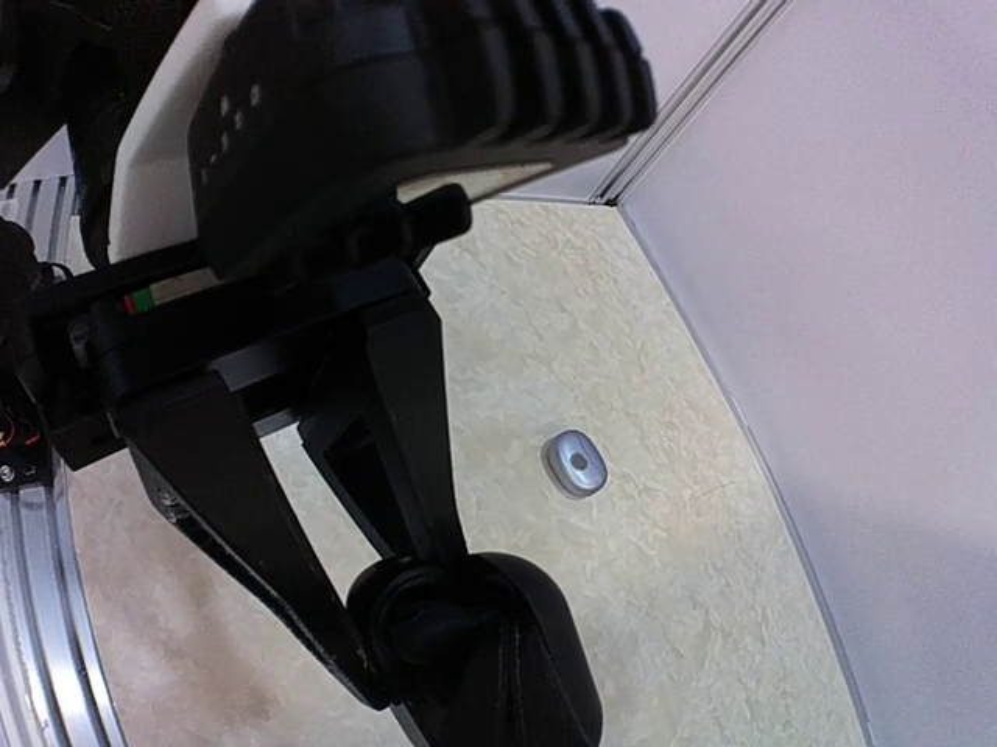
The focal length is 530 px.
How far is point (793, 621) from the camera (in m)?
0.517
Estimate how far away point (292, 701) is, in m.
0.291
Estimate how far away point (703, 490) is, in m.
0.552
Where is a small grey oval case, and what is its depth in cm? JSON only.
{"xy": [577, 466], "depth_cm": 46.0}
